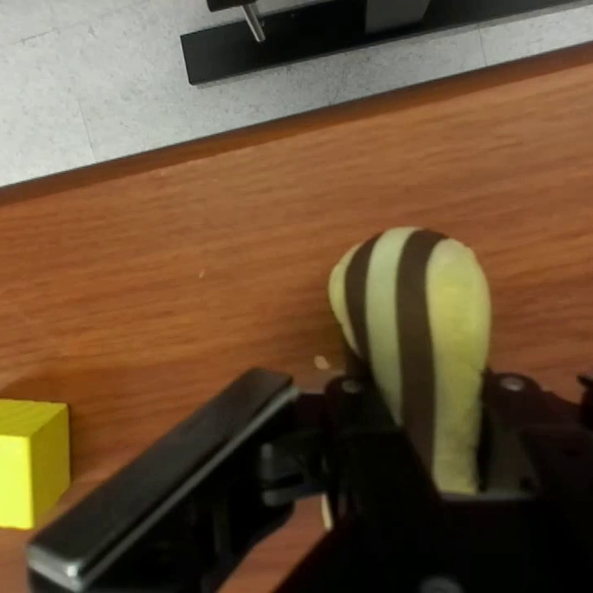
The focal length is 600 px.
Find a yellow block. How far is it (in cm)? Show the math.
Pixel: (4, 443)
Edges: (4, 399), (4, 526)
Apparent size = 526 - 399 = 127 px
Real size: about 4.2 cm
Distance from the camera = focal length * real size / apparent size = 600 * 4.2 / 127 = 19.8 cm
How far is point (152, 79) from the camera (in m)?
0.928
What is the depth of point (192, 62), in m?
0.880
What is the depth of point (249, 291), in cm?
20.0
